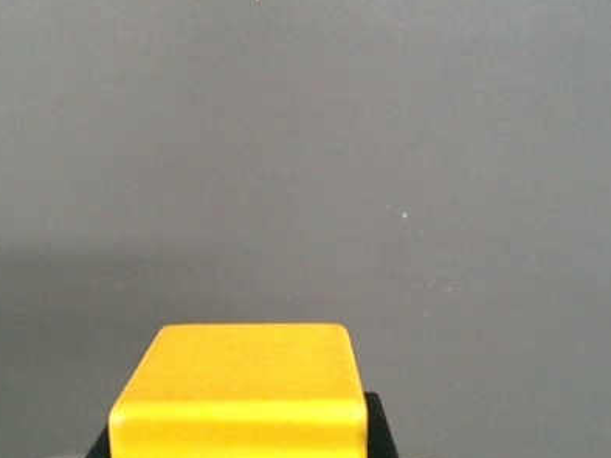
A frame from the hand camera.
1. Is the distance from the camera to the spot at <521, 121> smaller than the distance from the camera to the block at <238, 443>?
no
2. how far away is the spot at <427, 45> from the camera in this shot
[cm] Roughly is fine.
In camera coordinates, the spot at <427, 45> has a depth of 53 cm.
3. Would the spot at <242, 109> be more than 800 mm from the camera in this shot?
no
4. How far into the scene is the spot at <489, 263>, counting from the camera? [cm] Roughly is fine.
The range from the camera to the spot at <489, 263> is 58 cm.
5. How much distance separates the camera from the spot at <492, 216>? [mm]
In this image, the depth of the spot at <492, 216> is roughly 568 mm.
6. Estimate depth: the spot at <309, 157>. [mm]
The spot at <309, 157> sits 547 mm from the camera.
